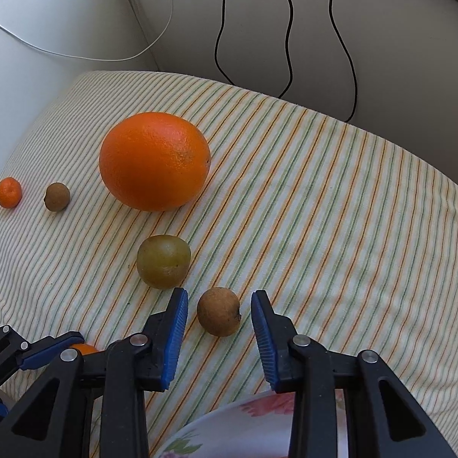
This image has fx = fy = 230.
distance the big orange at column 155, row 161 to the green-yellow plum at column 163, row 261 (inches): 2
the brown fruit width across (inches): 1
the brown fruit camera depth (inches): 5
